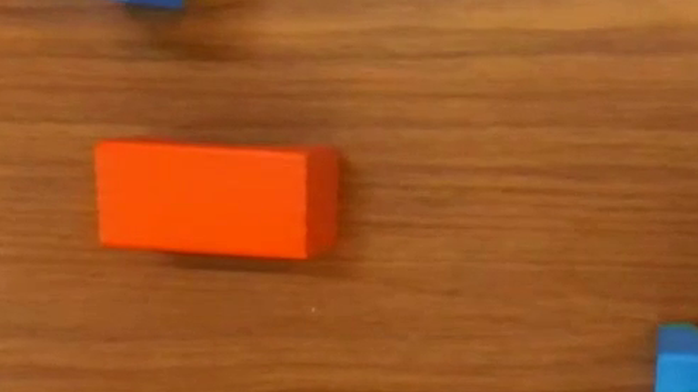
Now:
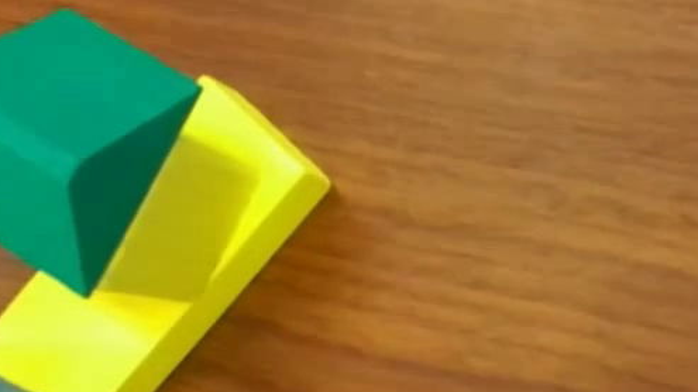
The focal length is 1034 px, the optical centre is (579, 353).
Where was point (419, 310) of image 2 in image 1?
out of view
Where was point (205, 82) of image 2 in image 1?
out of view
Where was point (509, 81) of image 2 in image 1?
out of view
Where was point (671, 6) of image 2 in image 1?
out of view
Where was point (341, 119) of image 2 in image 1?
out of view
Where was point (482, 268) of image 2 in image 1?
out of view
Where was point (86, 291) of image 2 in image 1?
out of view
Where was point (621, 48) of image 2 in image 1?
out of view
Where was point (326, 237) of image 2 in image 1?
out of view
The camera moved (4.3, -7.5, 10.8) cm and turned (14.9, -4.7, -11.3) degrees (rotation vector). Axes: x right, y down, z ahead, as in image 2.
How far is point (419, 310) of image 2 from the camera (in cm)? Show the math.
Same point in image 1: out of view, so can't triangulate
Estimated depth ≈ 21.8 cm
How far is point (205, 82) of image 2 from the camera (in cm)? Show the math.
Same point in image 1: out of view, so can't triangulate
Estimated depth ≈ 21.1 cm
